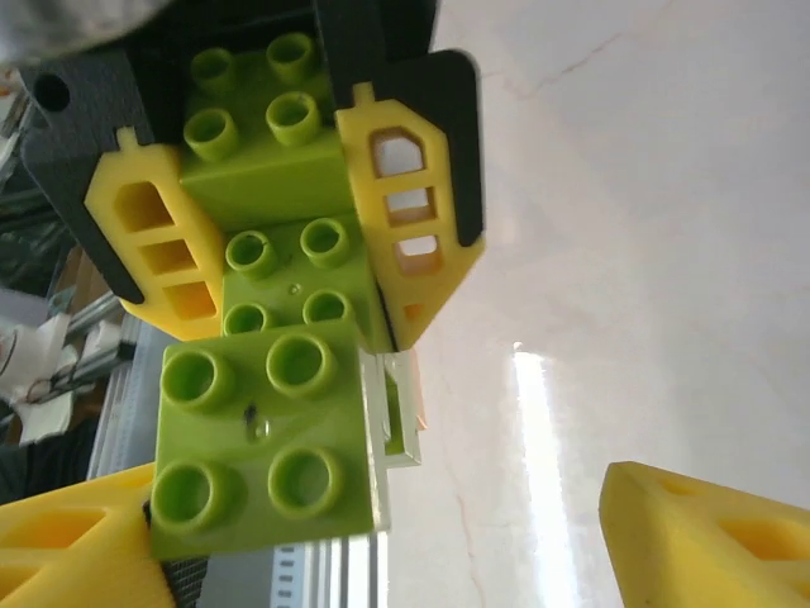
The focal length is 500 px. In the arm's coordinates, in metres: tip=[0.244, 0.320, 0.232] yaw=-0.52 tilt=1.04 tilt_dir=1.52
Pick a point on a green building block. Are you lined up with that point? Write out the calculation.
Green building block: at (271, 449)
Going straight down, the gripper lands at: (409, 482)
Error right in the image: about 0.001 m
Error up in the image: about 0.002 m
Image right, in the arm's axes = (cos(yaw), sin(yaw)) = (cos(-0.52), sin(-0.52)) = (0.868, -0.497)
Image up, in the arm's axes = (-sin(yaw), cos(yaw)) = (0.497, 0.868)
Move = error right * image right + error up * image up = 0.001 * (0.868, -0.497) + 0.002 * (0.497, 0.868) = (0.002, 0.001) m
Goal = tip + move = (0.244, 0.320) + (0.002, 0.001) = (0.246, 0.321) m
Length of the move = sqrt(0.002^2 + 0.001^2) = 0.002 m
Lined up (within 0.02 m)? 0.002 < 0.02, so yes
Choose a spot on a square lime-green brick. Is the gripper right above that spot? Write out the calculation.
Square lime-green brick: at (271, 183)
Going straight down, the gripper lands at: (409, 482)
Error right in the image: about -0.006 m
Error up in the image: about 0.052 m
Image right, in the arm's axes = (cos(yaw), sin(yaw)) = (cos(-0.52), sin(-0.52)) = (0.868, -0.497)
Image up, in the arm's axes = (-sin(yaw), cos(yaw)) = (0.497, 0.868)
Move = error right * image right + error up * image up = -0.006 * (0.868, -0.497) + 0.052 * (0.497, 0.868) = (0.021, 0.048) m
Goal = tip + move = (0.244, 0.320) + (0.021, 0.048) = (0.265, 0.368) m
Length of the move = sqrt(0.021^2 + 0.048^2) = 0.052 m
Lined up (within 0.02 m)? 0.052 >= 0.02, so no
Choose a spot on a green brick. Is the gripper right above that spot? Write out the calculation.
Green brick: at (280, 278)
Going straight down, the gripper lands at: (409, 482)
Error right in the image: about -0.015 m
Error up in the image: about 0.039 m
Image right, in the arm's axes = (cos(yaw), sin(yaw)) = (cos(-0.52), sin(-0.52)) = (0.868, -0.497)
Image up, in the arm's axes = (-sin(yaw), cos(yaw)) = (0.497, 0.868)
Move = error right * image right + error up * image up = -0.015 * (0.868, -0.497) + 0.039 * (0.497, 0.868) = (0.006, 0.041) m
Goal = tip + move = (0.244, 0.320) + (0.006, 0.041) = (0.250, 0.361) m
Length of the move = sqrt(0.006^2 + 0.041^2) = 0.041 m
Lined up (within 0.02 m)? 0.041 >= 0.02, so no
